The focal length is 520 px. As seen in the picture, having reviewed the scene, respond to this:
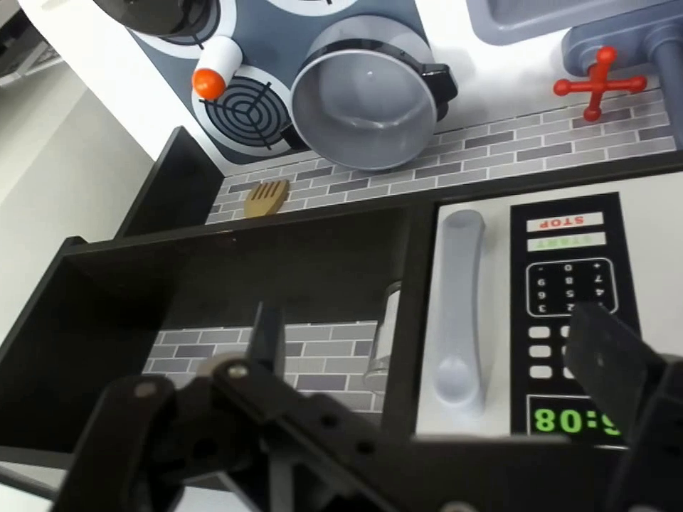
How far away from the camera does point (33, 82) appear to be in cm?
99.3

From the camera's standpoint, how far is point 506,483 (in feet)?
0.280

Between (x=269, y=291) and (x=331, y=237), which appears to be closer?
(x=331, y=237)

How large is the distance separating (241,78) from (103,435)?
1.533ft

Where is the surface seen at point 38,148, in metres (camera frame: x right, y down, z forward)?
(-0.438, -0.155, 0.750)

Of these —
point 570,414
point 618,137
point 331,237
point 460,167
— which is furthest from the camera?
point 460,167

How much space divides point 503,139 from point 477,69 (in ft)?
0.219

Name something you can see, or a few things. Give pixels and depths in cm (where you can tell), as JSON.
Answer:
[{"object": "open black cubby", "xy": [125, 285], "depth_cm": 44.8}, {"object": "clear jar", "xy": [386, 341]}, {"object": "grey microwave handle", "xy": [458, 306], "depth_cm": 21.9}, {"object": "microwave door", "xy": [681, 199], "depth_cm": 23.1}, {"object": "keypad panel", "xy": [567, 285], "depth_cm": 23.0}]

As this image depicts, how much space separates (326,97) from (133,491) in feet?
1.494

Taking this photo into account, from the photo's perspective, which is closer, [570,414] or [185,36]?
[570,414]

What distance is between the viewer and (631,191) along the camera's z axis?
0.242m

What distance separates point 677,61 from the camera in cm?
36.0

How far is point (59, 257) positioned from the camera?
42.9 centimetres

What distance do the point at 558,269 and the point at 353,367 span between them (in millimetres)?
199

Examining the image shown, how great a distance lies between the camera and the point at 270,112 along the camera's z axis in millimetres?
537

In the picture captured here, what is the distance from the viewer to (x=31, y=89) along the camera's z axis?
3.177 ft

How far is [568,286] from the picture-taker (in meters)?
0.229

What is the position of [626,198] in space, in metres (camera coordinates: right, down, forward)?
(0.130, -0.026, 0.241)
